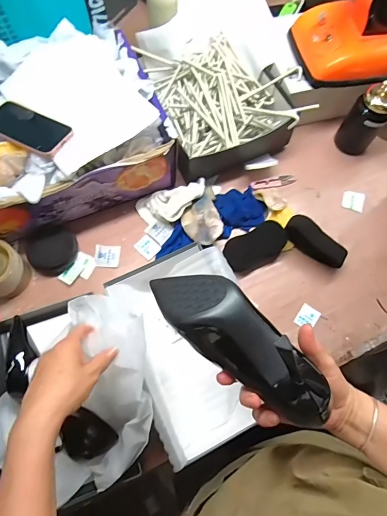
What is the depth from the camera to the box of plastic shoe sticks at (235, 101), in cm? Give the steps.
Opposite edges: (168, 117), (300, 69)
Real span across the line of sight ≈ 31.2 cm
Span in pixels = √((300 − 168)² + (117 − 69)²) = 140 px
Focal length ≈ 340 px
Depth = focal length × real span / span in pixels = 340 × 31.2 / 140 = 75.8 cm
